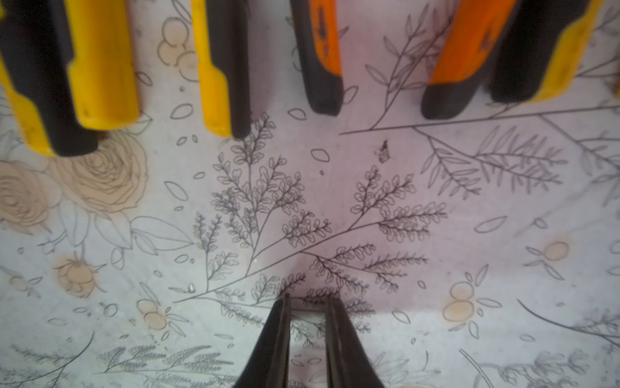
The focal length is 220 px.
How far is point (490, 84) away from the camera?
6.9 cm

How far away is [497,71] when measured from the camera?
6.5cm

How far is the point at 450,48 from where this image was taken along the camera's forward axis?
5.9cm

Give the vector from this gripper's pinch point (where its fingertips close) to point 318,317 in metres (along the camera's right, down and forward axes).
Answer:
(0.005, 0.005, 0.006)

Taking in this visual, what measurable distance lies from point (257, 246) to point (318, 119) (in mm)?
53

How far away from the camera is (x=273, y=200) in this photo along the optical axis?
0.277 feet

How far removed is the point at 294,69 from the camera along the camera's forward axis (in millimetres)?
70

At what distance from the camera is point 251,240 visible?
0.296 feet

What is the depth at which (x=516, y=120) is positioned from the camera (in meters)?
0.073

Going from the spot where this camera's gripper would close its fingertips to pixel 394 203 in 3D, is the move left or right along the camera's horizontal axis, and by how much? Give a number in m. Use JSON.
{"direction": "right", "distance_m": 0.033}

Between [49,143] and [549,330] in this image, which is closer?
[49,143]

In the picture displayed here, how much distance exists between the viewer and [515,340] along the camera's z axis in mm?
101

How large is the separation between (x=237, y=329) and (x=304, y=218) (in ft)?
0.212

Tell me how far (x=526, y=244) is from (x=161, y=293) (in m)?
0.157

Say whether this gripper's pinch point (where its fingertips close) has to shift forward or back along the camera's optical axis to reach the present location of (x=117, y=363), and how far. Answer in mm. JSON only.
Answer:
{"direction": "forward", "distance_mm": 20}

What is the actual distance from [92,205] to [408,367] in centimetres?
15.9

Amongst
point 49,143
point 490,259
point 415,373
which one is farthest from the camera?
point 415,373

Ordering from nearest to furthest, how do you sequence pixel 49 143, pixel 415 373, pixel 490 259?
pixel 49 143 < pixel 490 259 < pixel 415 373

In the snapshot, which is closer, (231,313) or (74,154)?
(74,154)

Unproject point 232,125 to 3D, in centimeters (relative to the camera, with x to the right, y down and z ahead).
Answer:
(-2.1, -1.7, 6.2)

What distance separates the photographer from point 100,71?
0.197 ft

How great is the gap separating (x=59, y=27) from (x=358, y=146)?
3.47 inches

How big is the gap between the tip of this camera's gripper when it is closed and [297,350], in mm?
27

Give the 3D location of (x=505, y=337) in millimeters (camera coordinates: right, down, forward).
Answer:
(93, 64, 101)

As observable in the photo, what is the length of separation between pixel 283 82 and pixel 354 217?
5.2cm

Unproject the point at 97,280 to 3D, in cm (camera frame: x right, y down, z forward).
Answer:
(-9.5, 3.8, 9.9)
